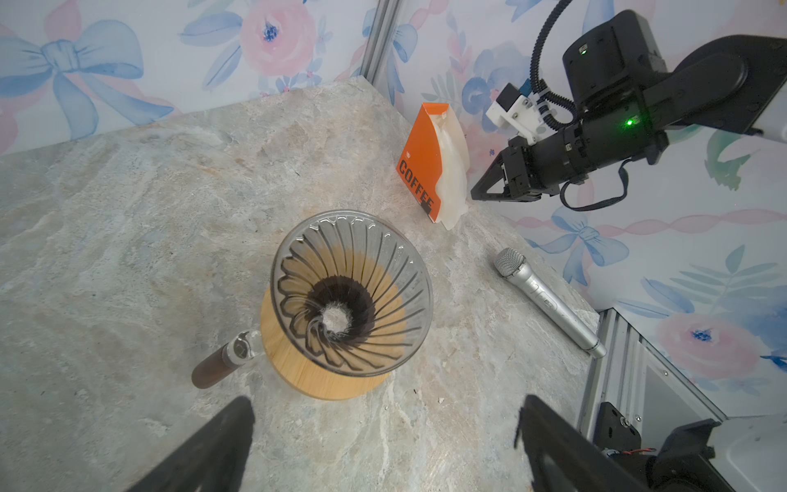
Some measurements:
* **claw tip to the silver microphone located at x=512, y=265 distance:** 429 mm
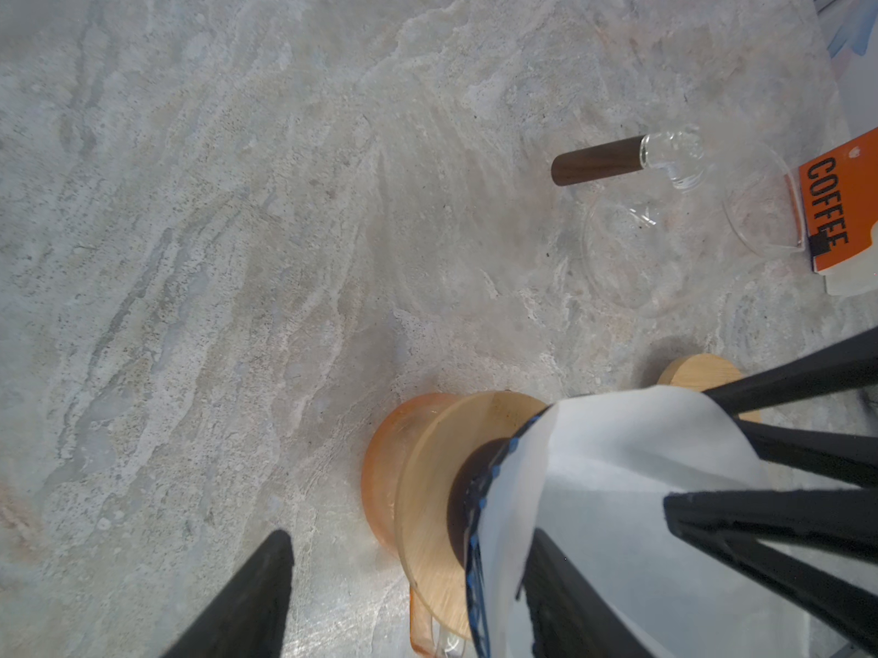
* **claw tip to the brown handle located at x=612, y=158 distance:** 268 mm
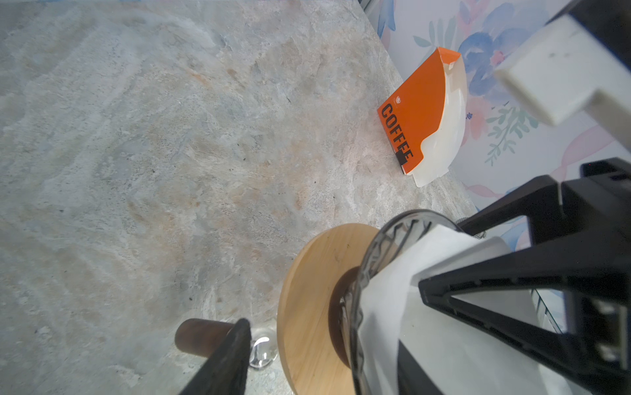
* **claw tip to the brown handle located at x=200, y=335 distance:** 102 mm
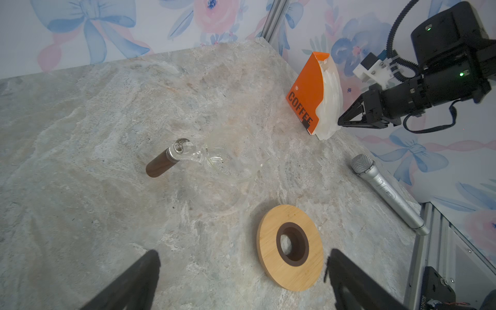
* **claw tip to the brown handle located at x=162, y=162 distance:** 167 mm
